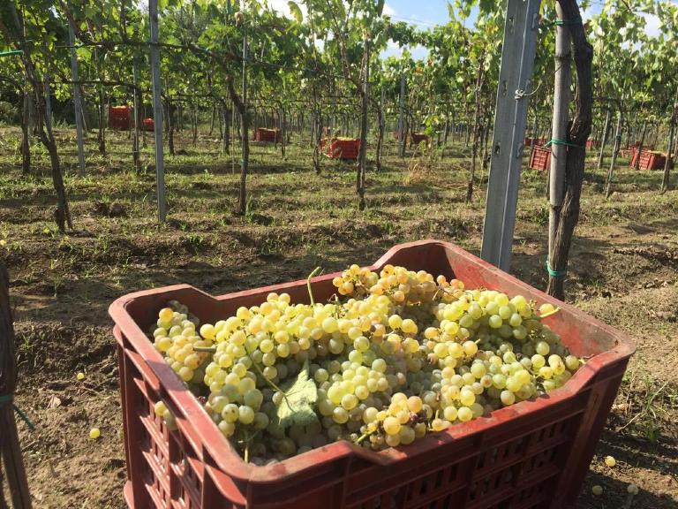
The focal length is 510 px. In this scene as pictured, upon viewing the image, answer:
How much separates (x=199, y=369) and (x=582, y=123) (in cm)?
210

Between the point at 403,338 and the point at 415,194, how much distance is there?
25.9ft

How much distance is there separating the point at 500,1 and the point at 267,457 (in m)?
5.58

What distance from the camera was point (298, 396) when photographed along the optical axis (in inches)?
53.7

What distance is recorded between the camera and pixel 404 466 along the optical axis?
4.05ft

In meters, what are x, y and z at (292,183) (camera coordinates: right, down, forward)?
(-0.91, -1.40, 10.09)

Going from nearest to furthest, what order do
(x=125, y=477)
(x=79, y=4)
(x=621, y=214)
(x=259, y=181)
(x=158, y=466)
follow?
1. (x=158, y=466)
2. (x=125, y=477)
3. (x=79, y=4)
4. (x=621, y=214)
5. (x=259, y=181)

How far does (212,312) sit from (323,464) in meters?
0.99

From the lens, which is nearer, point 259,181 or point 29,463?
point 29,463

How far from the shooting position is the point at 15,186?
7.95 metres

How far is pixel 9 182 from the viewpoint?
8344mm

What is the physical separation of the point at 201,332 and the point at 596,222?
24.3 ft

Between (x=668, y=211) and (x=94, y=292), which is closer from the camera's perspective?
(x=94, y=292)

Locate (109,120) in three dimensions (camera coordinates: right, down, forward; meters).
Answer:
(-8.83, -5.15, 19.77)

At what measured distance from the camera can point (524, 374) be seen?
5.01ft

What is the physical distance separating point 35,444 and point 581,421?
8.01 ft

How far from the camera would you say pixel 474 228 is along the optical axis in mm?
6734

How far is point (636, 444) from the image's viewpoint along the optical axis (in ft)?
8.52

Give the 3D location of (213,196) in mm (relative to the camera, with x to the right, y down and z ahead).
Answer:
(-2052, -943, 8367)

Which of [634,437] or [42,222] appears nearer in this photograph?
[634,437]

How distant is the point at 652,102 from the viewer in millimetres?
14406

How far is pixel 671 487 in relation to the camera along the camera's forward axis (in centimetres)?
228

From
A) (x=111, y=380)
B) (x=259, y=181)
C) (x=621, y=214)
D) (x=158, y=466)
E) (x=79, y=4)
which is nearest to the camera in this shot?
(x=158, y=466)
